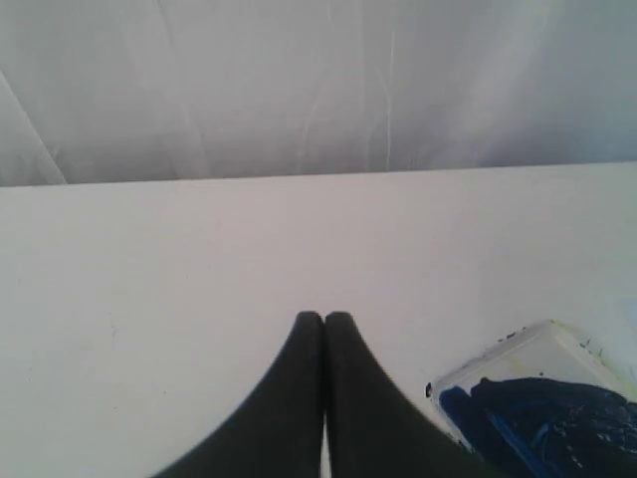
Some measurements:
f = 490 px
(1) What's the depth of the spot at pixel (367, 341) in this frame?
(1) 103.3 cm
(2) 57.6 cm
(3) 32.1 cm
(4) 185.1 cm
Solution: (2)
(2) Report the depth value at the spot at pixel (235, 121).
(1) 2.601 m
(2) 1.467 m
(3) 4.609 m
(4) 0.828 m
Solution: (4)
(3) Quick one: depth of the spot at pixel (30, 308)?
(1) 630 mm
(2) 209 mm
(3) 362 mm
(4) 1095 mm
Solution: (1)
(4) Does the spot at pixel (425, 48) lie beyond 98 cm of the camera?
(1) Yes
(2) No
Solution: (2)
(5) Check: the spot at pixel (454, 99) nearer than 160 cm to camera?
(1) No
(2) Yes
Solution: (2)
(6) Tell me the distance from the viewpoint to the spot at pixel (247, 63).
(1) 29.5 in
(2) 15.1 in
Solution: (1)
